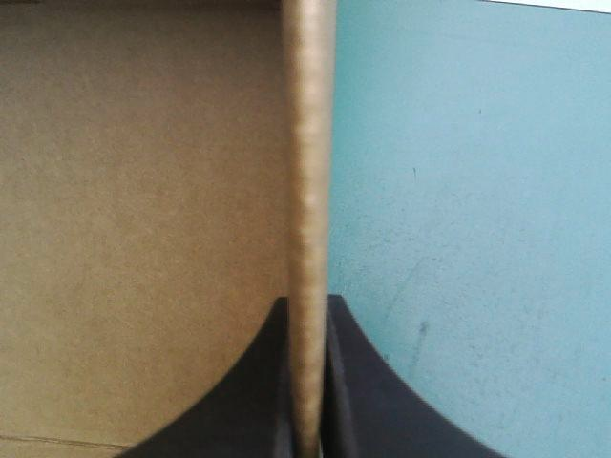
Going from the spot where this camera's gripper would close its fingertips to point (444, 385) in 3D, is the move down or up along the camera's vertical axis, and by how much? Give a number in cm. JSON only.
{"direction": "down", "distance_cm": 10.6}

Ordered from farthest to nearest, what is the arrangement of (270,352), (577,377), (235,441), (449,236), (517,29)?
(517,29)
(449,236)
(577,377)
(270,352)
(235,441)

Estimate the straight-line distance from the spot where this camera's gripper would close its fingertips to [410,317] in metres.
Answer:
0.291

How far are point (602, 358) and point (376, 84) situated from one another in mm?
311

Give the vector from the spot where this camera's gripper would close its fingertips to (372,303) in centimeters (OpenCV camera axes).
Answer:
(5.7, 5.1, 28.1)

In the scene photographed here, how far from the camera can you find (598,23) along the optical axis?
1.545ft

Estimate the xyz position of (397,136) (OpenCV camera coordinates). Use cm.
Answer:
(9.1, -6.8, 46.0)

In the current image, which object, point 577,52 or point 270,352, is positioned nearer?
point 270,352

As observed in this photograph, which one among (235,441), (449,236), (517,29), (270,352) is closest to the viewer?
(235,441)

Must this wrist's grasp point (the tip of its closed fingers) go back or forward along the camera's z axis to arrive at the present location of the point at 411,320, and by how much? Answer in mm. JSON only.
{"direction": "forward", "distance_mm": 270}

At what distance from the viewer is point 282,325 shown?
101 millimetres

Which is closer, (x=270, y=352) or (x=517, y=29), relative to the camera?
(x=270, y=352)

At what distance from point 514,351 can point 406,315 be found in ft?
0.278

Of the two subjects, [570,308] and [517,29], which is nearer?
[570,308]

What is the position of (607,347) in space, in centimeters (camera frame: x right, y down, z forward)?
(22.9, 10.7, 35.9)

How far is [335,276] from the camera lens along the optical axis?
419 mm

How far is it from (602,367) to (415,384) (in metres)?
0.138

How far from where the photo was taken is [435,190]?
17.05 inches

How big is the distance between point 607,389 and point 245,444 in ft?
1.254

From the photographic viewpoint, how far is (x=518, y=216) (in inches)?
16.18

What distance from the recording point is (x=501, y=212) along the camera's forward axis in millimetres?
415

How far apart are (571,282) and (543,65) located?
8.48 inches

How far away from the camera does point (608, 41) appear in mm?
461

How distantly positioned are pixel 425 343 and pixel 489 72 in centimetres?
27.3

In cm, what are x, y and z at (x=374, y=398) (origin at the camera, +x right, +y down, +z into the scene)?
(1.1, 3.0, 7.5)

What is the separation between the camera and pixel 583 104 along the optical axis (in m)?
0.440

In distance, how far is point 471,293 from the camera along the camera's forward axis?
393 millimetres
